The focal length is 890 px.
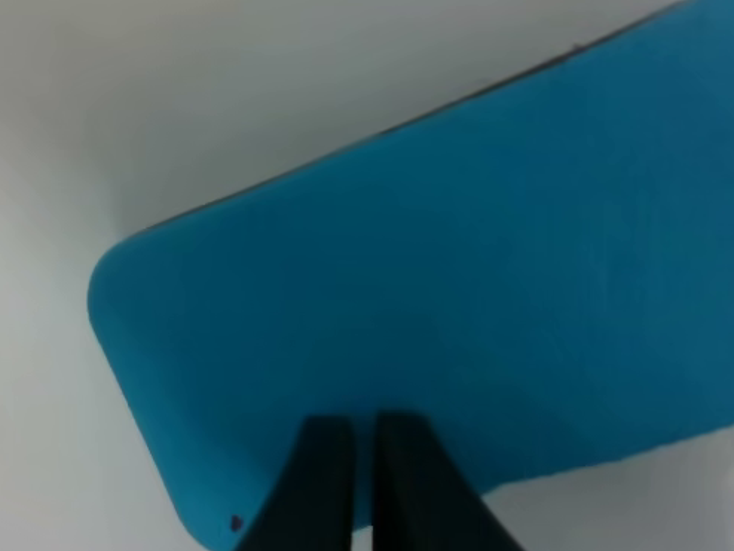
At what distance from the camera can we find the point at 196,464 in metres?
0.127

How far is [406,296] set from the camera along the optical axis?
11.8 centimetres

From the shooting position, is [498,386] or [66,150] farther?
[66,150]

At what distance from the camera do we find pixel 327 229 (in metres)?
0.118

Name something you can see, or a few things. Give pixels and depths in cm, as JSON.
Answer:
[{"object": "eraser", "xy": [501, 291], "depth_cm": 11.7}]

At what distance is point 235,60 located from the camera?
0.495 ft

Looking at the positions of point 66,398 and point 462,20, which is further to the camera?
point 66,398

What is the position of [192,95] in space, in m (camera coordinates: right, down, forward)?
(-0.030, -0.031, 0.153)

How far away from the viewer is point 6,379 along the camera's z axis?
0.551 ft

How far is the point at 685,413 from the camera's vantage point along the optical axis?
116mm

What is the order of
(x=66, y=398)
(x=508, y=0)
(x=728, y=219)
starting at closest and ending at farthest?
1. (x=728, y=219)
2. (x=508, y=0)
3. (x=66, y=398)

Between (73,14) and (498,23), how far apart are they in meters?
0.072

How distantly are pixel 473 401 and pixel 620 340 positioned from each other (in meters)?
0.020

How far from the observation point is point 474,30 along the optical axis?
0.143 meters

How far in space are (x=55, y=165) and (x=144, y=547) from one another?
7.3 centimetres

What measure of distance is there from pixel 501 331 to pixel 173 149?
70 mm

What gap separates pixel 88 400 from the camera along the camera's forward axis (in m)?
0.166

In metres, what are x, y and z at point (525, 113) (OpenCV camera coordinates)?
(0.020, -0.020, 0.114)
